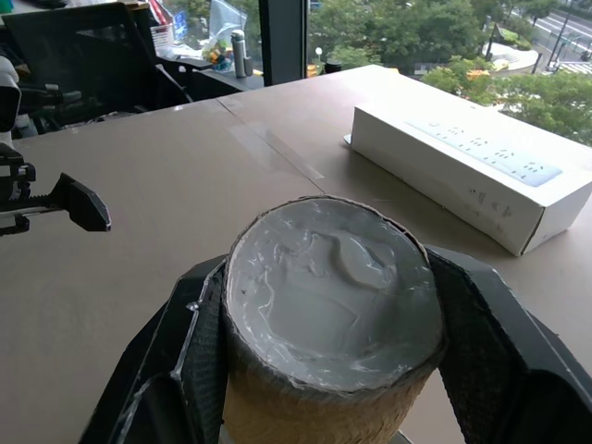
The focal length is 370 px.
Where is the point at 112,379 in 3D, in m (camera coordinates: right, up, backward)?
(-0.030, -0.026, -0.060)

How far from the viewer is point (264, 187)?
0.453 metres

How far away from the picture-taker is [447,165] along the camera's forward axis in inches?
15.61

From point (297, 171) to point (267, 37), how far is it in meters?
0.845

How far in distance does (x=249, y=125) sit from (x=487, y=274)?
1.802 feet

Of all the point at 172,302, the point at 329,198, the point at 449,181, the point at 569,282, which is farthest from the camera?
the point at 449,181

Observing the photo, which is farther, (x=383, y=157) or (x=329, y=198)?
(x=383, y=157)

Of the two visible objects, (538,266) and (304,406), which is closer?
(304,406)

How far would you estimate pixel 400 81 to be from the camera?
2.358 ft

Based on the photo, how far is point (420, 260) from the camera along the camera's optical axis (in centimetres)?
9.1

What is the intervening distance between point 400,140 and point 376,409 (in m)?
0.407

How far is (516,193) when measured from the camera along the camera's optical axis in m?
0.340

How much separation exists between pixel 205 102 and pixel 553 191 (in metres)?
0.562

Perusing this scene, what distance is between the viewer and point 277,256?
0.306 feet

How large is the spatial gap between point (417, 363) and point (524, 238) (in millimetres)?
333

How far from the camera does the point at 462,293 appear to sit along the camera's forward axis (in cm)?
7.6

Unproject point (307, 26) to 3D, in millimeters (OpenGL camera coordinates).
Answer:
(53, 635, -1177)

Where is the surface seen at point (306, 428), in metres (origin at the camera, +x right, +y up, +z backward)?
(0.003, -0.045, -0.079)

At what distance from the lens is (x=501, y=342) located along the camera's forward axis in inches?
2.44

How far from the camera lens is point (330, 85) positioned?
28.07 inches

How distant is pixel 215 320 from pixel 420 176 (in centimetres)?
39.7

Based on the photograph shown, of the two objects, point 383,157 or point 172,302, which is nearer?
point 172,302

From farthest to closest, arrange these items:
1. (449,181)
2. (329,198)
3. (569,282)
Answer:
(449,181)
(569,282)
(329,198)
